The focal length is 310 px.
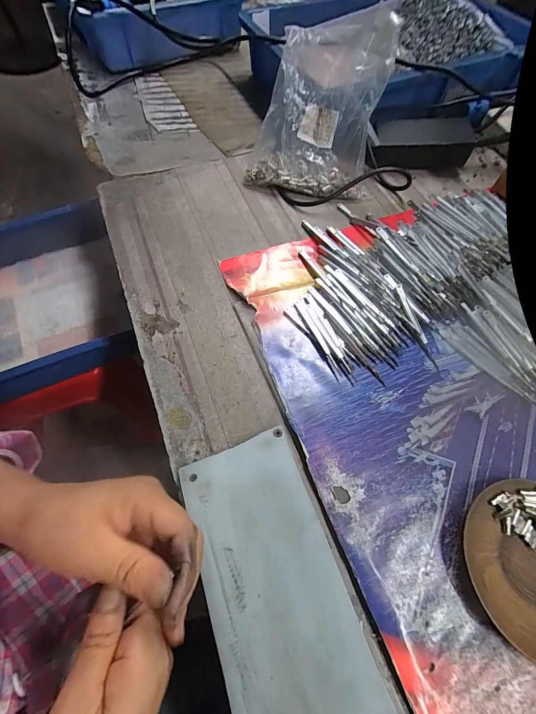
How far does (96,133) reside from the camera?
455mm

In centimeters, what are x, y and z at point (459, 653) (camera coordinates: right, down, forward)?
(13.1, 20.2, 21.0)

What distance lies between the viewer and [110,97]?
50.9cm

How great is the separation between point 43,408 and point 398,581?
0.528m

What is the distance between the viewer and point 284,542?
230 millimetres

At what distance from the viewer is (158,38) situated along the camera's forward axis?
47.7 cm

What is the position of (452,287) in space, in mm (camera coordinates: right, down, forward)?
(196, -74, 327)

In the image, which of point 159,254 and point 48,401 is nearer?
point 159,254

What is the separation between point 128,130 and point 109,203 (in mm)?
158

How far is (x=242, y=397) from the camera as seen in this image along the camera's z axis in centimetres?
28.8

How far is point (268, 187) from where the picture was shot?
0.413 metres

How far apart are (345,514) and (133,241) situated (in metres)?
0.363

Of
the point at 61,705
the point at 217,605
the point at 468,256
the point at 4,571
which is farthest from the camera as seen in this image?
the point at 468,256

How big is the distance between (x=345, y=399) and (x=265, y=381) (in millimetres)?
78

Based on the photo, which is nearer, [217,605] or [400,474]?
[217,605]

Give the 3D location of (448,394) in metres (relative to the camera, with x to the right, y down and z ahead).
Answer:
(0.174, 0.036, 0.298)

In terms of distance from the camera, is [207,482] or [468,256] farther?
[468,256]

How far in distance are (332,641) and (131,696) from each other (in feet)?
0.408

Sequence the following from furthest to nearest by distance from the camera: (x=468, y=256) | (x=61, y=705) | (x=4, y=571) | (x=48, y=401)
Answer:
(x=48, y=401), (x=468, y=256), (x=4, y=571), (x=61, y=705)

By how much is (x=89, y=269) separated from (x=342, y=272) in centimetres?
44.8

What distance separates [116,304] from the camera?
523 millimetres

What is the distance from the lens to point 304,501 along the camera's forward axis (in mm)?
244

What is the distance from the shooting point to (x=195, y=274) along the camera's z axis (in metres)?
0.351
